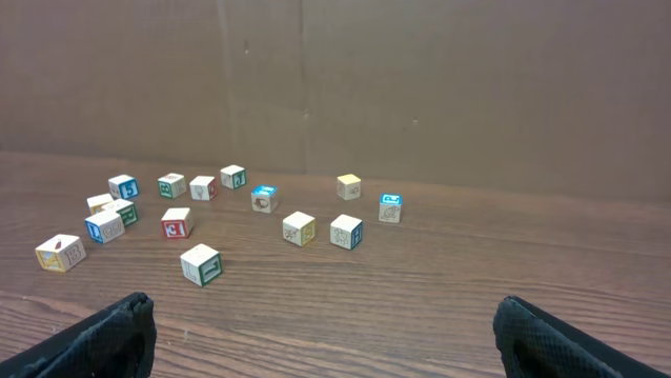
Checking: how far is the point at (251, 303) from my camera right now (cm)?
34.8
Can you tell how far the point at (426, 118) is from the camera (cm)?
57.5
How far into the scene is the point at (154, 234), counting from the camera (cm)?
46.2
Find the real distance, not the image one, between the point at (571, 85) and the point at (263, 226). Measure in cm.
50.6
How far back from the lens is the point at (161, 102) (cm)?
65.7
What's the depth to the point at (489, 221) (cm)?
50.0
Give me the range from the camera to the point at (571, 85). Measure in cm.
51.5
